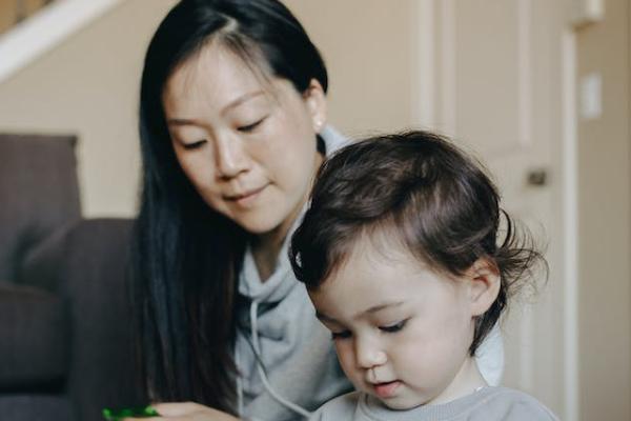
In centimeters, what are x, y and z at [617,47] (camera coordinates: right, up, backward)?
(72, 39, -236)

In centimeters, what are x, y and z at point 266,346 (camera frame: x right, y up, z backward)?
(-7, -19, -141)

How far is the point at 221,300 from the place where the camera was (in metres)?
1.45

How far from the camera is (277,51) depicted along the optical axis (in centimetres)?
133

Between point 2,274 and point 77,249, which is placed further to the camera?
point 2,274

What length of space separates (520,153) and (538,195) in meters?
0.18

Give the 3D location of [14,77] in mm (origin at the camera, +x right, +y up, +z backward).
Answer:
(-927, 409, -3051)

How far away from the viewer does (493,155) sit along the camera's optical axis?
2928mm

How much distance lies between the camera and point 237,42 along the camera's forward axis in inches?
52.0

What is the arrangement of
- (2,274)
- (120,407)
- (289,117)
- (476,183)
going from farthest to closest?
1. (2,274)
2. (120,407)
3. (289,117)
4. (476,183)

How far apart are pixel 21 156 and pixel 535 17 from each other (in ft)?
4.68

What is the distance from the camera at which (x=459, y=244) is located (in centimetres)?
98

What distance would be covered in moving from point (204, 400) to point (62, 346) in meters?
0.42

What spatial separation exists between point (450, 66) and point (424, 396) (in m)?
2.38

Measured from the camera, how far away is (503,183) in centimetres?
285

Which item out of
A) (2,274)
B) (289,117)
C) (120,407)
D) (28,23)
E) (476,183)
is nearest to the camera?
(476,183)

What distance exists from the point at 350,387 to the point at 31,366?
68 cm

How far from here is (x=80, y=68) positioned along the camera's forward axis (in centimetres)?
310

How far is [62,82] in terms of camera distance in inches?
121

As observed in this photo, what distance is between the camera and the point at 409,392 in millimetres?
973

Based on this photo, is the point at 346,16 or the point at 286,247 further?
the point at 346,16

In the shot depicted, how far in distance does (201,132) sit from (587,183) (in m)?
1.43

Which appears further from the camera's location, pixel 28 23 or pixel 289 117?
pixel 28 23
